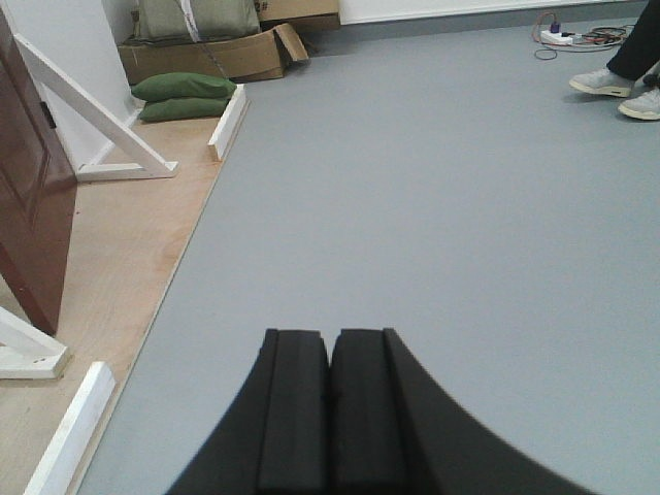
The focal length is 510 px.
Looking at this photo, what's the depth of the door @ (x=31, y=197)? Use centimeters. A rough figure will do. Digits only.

150

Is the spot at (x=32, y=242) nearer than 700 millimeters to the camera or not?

No

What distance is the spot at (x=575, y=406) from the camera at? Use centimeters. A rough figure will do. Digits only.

109

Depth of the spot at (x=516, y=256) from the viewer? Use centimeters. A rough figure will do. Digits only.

149

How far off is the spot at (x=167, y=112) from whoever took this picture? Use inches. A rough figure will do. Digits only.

98

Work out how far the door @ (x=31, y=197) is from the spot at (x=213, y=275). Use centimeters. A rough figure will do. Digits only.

57

